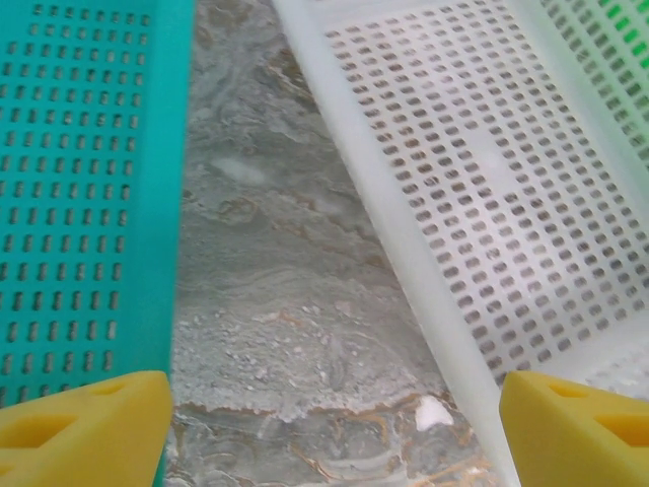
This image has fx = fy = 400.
<question>How far sideways must you move the gripper to be aligned with the white basket near (492, 164)?</question>
<answer>Looks like 104 mm right.</answer>
<question>How far is the teal basket near (95, 70) from the end effector fingertips?</question>
<answer>About 250 mm.</answer>
<question>How far do you have to raise or lower the gripper, in its own frame, to point straight at the white basket near (492, 164)?</question>
<answer>About 6 mm up.</answer>
<question>Can you tell how far the white basket near (492, 164) is from the camera?</question>
<answer>About 263 mm from the camera.</answer>
